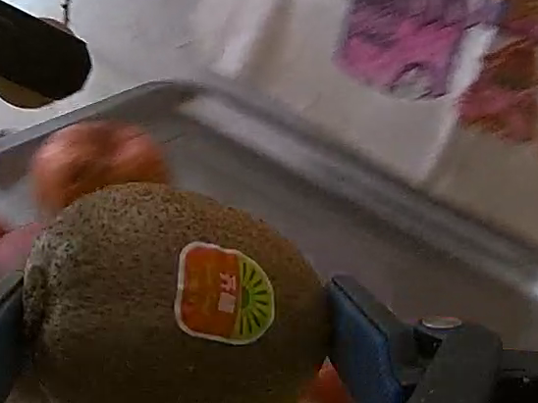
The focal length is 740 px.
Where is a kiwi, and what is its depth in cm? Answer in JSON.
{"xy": [159, 365], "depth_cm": 11.4}
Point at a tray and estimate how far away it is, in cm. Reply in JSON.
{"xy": [420, 254], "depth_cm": 40.4}
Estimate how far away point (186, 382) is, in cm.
11.4
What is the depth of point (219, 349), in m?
0.115
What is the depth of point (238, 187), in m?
0.436
